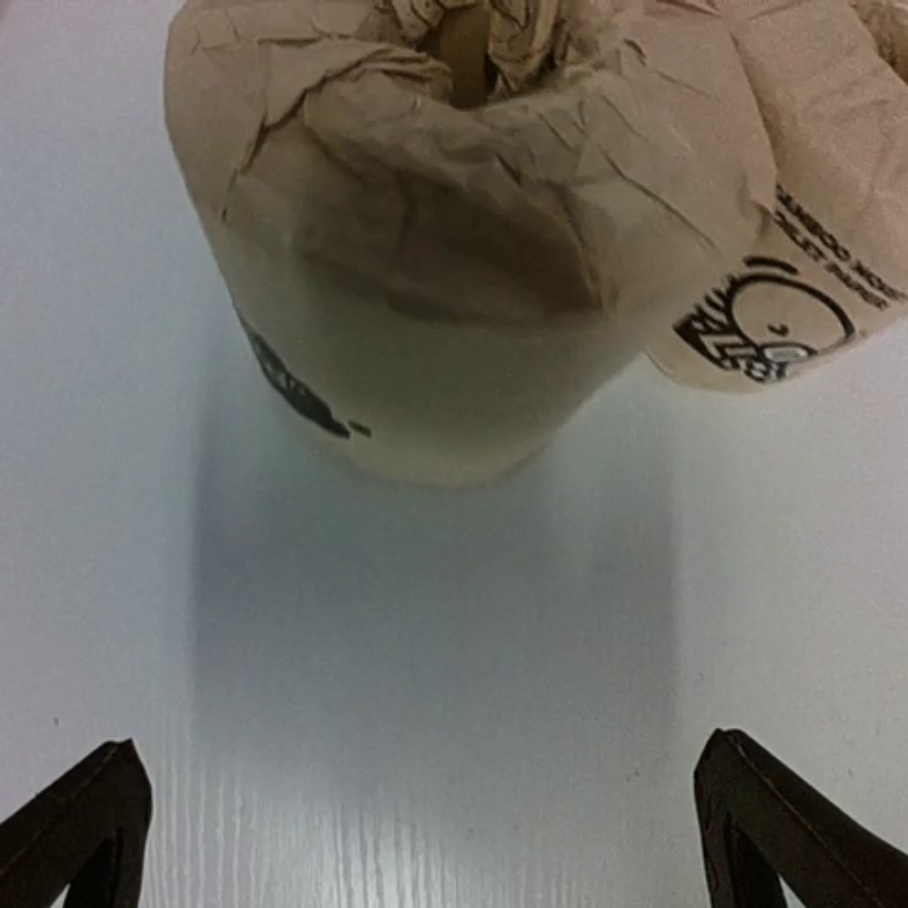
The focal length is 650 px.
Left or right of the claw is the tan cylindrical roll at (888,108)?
right
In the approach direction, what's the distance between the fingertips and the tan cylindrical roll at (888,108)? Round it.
roughly 0.05 m
